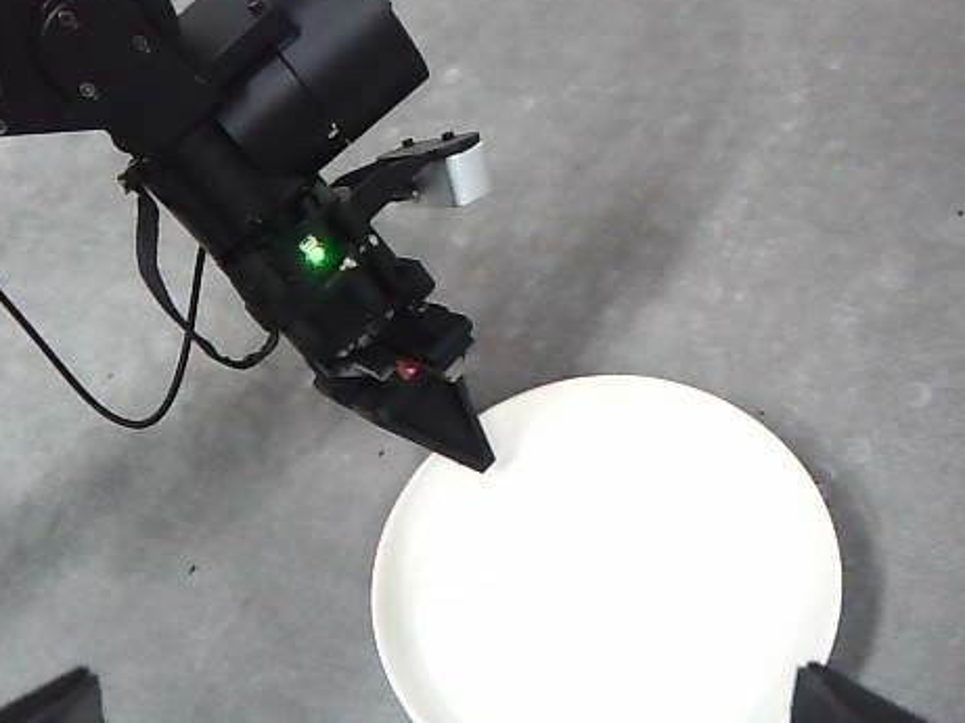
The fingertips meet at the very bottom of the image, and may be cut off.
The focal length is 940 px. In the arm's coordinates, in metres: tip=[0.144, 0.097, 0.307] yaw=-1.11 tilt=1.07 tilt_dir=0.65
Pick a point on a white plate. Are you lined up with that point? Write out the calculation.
White plate: at (608, 587)
Going straight down, the gripper lands: below the picture
Offset right in the picture ≈ -0.012 m
Offset up in the picture ≈ 0.176 m
Picture right, in the arm's axes = (cos(yaw), sin(yaw)) = (cos(-1.11), sin(-1.11)) = (0.445, -0.896)
Picture up, in the arm's axes = (-sin(yaw), cos(yaw)) = (0.896, 0.445)
Move = offset right × picture right + offset up × picture up = -0.012 × (0.445, -0.896) + 0.176 × (0.896, 0.445) = (0.152, 0.089) m
Target = tip + move = (0.144, 0.097) + (0.152, 0.089) = (0.296, 0.186) m
Length of the move = √(0.152² + 0.089²) = 0.176 m
Lined up (within 0.02 m)? 0.176 ≥ 0.02, so no
